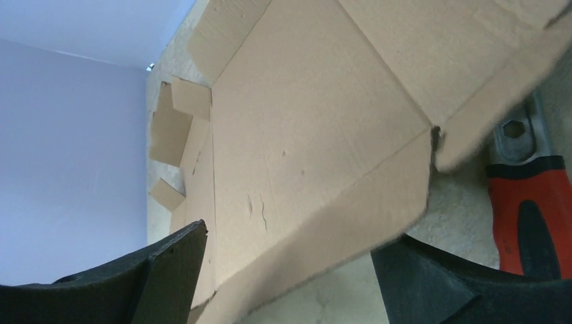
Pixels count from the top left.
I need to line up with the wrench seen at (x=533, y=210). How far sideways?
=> 10.9cm right
